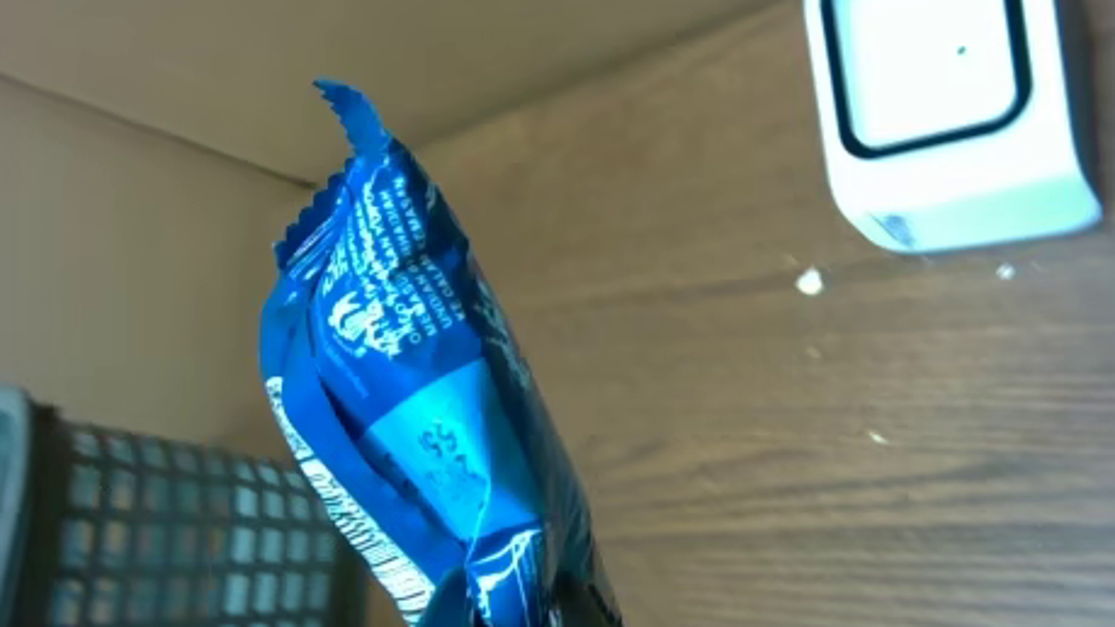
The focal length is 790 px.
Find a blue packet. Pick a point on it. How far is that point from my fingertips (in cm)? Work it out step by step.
Where the fingertips would meet: at (510, 614), depth ≈ 9.5 cm
Blue packet: at (419, 433), depth ≈ 8.5 cm
Forward = object depth − fingertip depth = 8.5 − 9.5 = -1.0 cm
Right of the fingertips ≈ -1.0 cm
Down from the fingertips ≈ -2.3 cm
Total distance = √(forward² + right² + down²) = √((-1.0)² + (-1.0)² + (-2.3)²) = 2.7 cm
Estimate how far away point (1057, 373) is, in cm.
31.2
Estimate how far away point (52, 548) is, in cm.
47.8
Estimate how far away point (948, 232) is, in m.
0.335
